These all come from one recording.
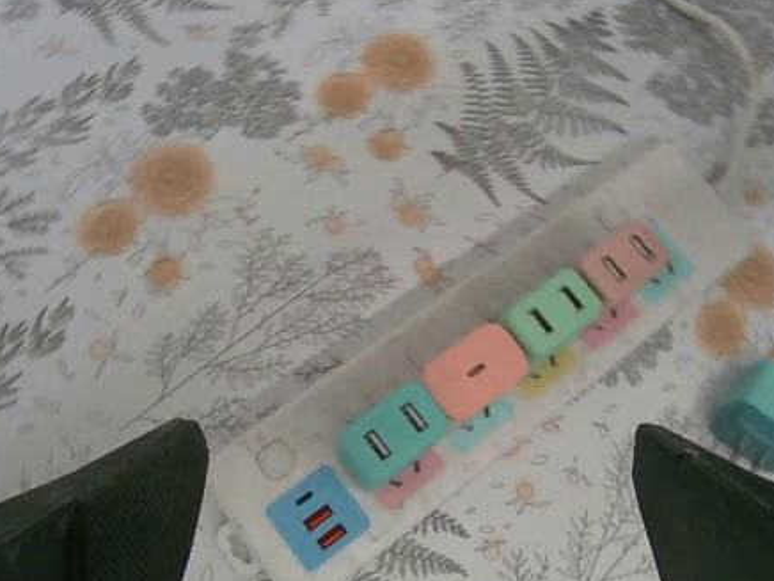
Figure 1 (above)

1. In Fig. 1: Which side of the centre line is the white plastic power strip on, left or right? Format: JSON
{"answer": "right"}
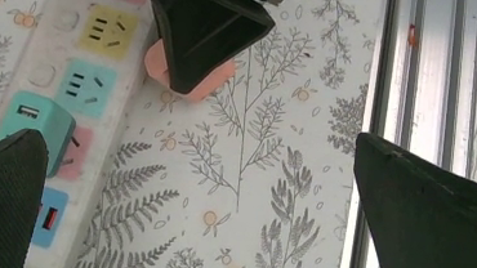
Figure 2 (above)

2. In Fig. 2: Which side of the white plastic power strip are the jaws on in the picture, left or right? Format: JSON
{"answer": "right"}
